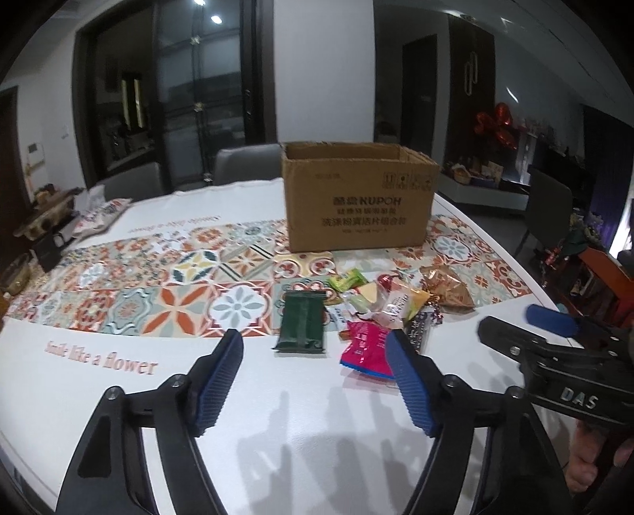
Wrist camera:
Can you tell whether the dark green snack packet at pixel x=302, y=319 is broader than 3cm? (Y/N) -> Y
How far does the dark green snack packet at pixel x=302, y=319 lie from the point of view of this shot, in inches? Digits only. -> 10.5
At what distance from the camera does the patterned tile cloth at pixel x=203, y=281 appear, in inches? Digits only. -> 13.1
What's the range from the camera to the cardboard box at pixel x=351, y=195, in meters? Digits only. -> 0.327
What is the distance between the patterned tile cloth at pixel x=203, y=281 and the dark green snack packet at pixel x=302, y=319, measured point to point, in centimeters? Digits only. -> 16.9
